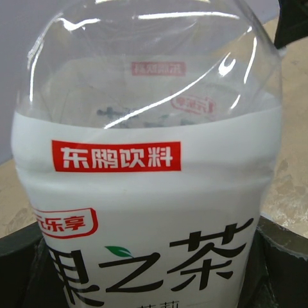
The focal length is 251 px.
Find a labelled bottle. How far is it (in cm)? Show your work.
Position in the image: (149, 192)
Edge pixels: (12, 154), (278, 154)
Apparent span = 278 - 12 = 266 px
Physical span ≈ 6.2 cm
Distance from the camera = focal length × physical span / apparent span = 251 × 6.2 / 266 = 5.9 cm
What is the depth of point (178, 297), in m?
0.075
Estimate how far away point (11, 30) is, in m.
0.459
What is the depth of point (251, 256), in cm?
8.7
